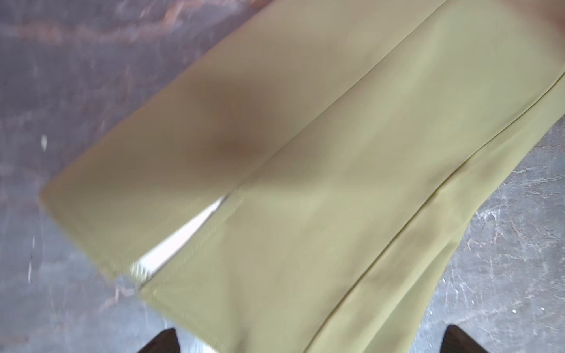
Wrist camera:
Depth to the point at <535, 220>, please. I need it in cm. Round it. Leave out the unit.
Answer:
25
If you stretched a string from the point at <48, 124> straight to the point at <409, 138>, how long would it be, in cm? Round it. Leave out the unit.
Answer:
25
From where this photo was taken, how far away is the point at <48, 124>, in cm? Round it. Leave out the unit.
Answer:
19
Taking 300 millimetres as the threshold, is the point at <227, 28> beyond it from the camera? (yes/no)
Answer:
no
